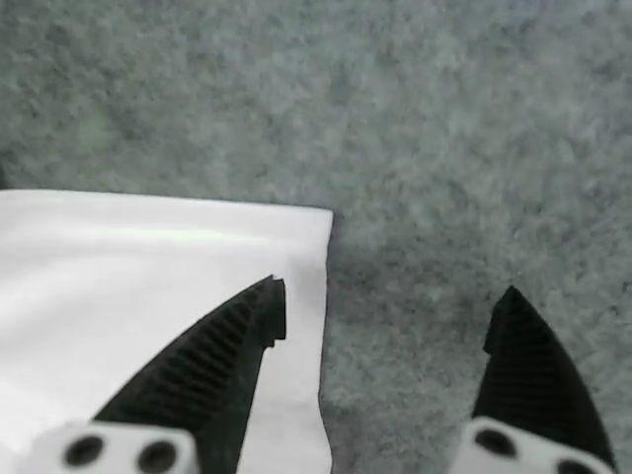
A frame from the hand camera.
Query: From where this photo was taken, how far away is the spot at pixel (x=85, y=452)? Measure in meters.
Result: 0.072 meters
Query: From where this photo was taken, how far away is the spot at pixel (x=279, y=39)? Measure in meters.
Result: 0.105 meters
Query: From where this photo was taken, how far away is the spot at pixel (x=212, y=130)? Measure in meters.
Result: 0.116 meters
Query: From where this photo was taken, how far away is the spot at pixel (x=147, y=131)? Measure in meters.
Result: 0.117 meters
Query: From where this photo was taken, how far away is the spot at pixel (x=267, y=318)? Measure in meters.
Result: 0.120 meters
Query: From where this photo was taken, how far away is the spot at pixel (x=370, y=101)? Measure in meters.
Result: 0.110 meters
